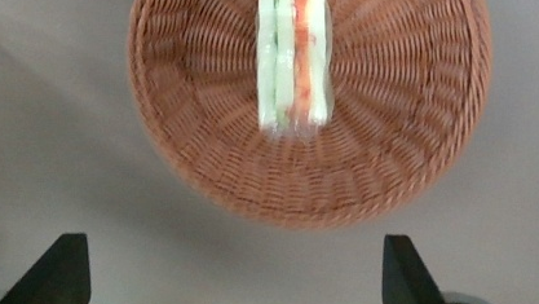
### Tell me the horizontal and vertical moves to align the end effector with the sandwich. Measure in centimeters. A rough figure will do. Answer in a sentence.
3 cm right and 5 cm up should do it.

### what's the forward distance to the basket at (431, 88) from the fingertips along the gripper's axis
Measure in centimeters. A rough figure will do. Tell me briefly.
Approximately 28 cm.

### Is the basket on the gripper's right or left side? Tell me briefly.
Looks like right.

### Tell me the along-axis distance from the gripper's tips to the sandwich. Measure in centimeters. A rough figure will do. Tell me briefly.
21 cm more.

